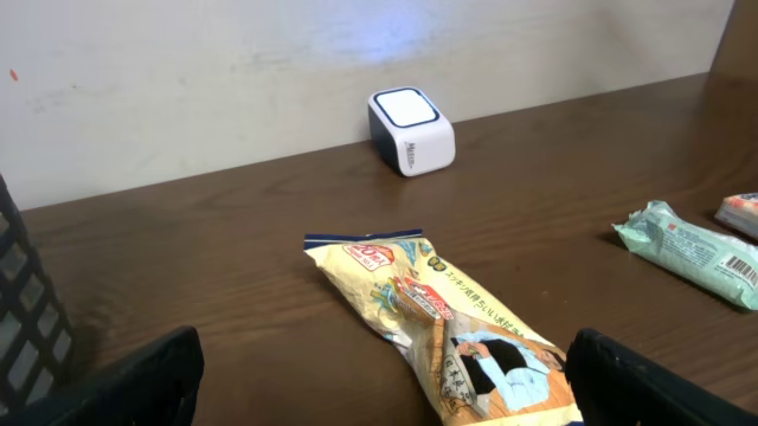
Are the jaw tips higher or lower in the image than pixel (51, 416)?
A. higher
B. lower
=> A.
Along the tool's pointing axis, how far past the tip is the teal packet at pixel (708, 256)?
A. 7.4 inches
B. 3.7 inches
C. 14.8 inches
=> A.
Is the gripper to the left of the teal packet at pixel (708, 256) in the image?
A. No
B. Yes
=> B.
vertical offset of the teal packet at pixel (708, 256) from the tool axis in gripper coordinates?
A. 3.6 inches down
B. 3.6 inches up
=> A.
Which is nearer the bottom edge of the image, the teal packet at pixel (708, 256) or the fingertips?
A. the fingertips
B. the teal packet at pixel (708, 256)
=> A.
